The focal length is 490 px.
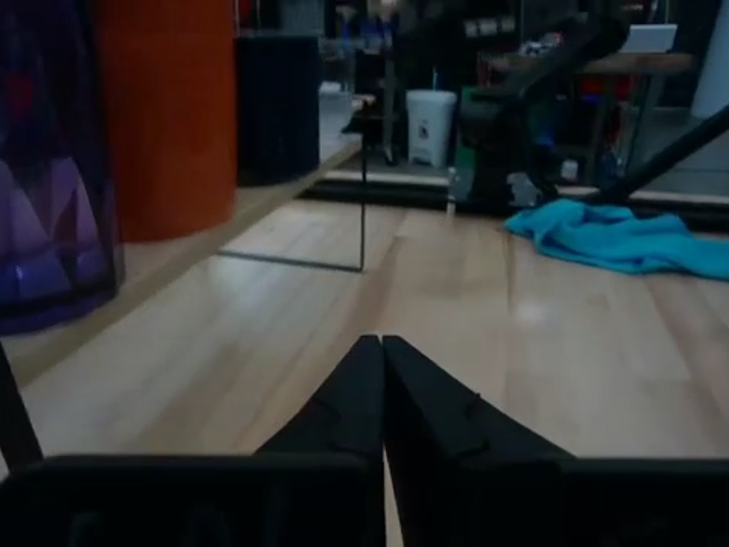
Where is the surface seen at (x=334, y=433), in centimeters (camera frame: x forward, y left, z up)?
(6.3, 0.4, -2.1)

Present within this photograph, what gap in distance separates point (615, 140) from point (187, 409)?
3546 millimetres

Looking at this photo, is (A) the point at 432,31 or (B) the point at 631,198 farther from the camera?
(B) the point at 631,198

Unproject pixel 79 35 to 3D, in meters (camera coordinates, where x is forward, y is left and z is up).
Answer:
(0.138, 0.083, 0.069)

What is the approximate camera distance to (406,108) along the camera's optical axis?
4.656 meters

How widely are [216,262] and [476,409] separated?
1.753ft

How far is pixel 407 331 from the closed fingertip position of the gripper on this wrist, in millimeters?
327

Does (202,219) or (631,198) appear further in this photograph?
(631,198)

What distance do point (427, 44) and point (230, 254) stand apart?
1.043 feet

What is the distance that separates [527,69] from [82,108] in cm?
63.9

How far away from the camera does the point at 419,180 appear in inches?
33.15

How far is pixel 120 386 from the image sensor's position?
354mm

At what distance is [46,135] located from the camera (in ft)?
0.447

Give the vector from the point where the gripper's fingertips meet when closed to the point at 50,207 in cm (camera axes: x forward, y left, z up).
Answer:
(3.4, 10.0, 4.0)

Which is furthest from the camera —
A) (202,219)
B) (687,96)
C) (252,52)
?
(687,96)

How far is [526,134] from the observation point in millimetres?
682

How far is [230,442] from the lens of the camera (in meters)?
0.307

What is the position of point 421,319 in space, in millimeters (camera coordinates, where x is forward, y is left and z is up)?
(454, -51, -43)

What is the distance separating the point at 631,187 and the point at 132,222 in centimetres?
66.6

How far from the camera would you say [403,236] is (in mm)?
649

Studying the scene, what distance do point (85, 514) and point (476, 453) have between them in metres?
0.042

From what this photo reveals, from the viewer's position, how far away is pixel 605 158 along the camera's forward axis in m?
3.317

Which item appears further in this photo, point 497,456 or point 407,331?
point 407,331

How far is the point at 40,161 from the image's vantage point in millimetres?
137

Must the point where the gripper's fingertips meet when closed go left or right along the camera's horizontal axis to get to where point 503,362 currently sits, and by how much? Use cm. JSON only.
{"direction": "right", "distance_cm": 10.5}

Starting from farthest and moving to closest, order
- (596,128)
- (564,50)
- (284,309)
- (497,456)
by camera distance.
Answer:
(596,128), (564,50), (284,309), (497,456)

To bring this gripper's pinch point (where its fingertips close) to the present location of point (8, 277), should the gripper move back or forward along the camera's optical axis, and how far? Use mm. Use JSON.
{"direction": "forward", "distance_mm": 34}
